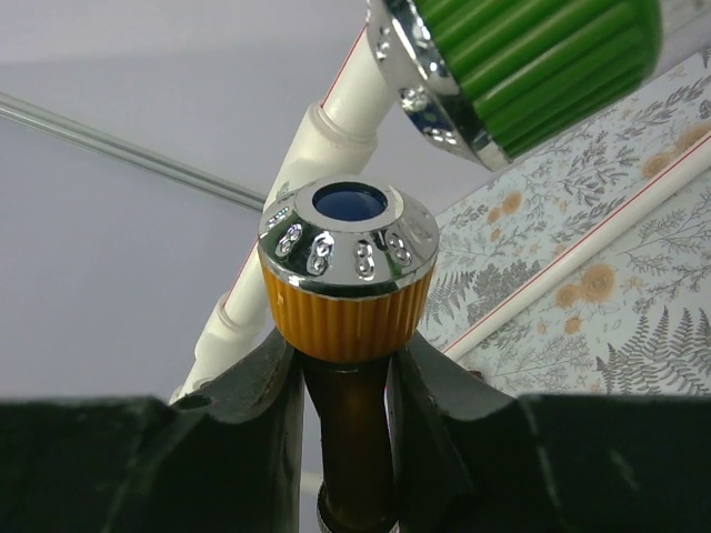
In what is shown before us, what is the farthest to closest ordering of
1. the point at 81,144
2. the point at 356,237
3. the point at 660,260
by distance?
the point at 81,144 → the point at 660,260 → the point at 356,237

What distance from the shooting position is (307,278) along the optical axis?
0.091 m

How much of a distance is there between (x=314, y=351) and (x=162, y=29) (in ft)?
2.052

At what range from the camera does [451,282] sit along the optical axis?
757 mm

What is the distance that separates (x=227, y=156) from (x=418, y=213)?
2.520ft

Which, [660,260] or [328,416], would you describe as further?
[660,260]

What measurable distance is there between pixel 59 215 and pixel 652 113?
36.37 inches

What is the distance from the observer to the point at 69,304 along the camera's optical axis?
76.6cm

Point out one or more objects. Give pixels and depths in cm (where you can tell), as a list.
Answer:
- silvery cap [347, 268]: 9.1 cm
- green tap [533, 57]

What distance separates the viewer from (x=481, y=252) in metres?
0.705

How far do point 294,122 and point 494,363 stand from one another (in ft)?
1.551

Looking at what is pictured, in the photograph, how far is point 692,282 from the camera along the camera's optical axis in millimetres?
400

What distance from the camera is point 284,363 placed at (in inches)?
3.81

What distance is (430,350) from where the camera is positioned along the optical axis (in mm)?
105

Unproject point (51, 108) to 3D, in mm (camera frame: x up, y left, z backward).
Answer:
(284, 537, -765)

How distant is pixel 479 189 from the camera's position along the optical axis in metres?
0.769

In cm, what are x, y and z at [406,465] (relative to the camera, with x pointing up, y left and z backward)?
(-4.0, -1.1, -8.8)

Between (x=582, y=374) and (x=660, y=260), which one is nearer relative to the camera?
(x=660, y=260)
